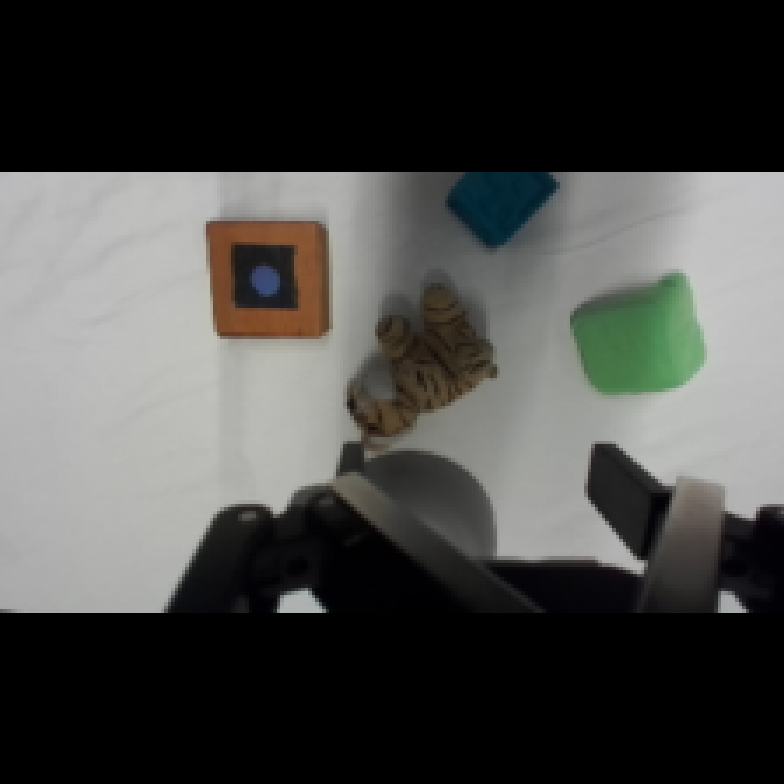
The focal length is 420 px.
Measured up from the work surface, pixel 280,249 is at 33 mm.
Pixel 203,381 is 0 mm above the work surface.
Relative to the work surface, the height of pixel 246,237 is 33 mm.
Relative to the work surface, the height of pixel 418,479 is 29 mm.
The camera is 384 mm above the work surface.
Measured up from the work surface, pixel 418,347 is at 31 mm.
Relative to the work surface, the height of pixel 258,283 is 34 mm.
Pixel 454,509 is 43 mm above the work surface.
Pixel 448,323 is 26 mm above the work surface.
